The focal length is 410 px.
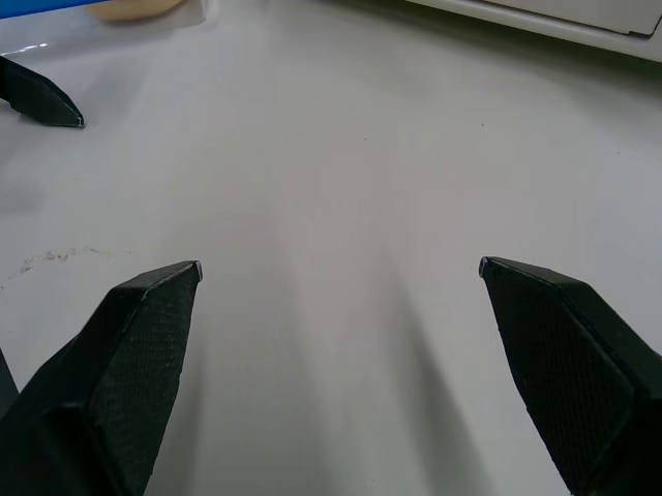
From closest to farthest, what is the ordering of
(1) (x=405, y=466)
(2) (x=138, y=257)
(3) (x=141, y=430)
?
(3) (x=141, y=430) → (1) (x=405, y=466) → (2) (x=138, y=257)

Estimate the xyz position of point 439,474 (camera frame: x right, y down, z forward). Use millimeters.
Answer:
(32, 64, 113)

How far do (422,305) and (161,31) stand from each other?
31.8 cm

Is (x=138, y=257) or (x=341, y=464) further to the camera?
(x=138, y=257)

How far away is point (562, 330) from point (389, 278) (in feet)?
0.292

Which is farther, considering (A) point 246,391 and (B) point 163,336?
(A) point 246,391

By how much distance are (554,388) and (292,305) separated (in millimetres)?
98

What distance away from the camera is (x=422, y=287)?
0.152 m

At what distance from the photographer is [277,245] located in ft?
0.570

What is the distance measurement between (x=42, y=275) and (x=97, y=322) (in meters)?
0.143

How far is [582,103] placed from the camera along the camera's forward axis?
0.701 feet

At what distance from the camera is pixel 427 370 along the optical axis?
0.435 ft

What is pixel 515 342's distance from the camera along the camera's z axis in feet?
0.279

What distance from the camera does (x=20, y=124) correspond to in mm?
264

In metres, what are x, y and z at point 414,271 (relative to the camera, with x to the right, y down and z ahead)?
(0.034, 0.010, 0.157)

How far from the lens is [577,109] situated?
21.2 centimetres

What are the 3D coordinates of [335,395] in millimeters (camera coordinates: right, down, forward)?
(3, 48, 131)

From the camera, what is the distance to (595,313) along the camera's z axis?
67 millimetres

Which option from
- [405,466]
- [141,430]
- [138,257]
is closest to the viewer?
[141,430]

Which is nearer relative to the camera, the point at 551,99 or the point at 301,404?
the point at 301,404

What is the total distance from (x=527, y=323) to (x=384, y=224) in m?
0.098

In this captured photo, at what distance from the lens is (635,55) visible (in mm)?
204

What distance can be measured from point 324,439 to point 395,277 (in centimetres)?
6.4
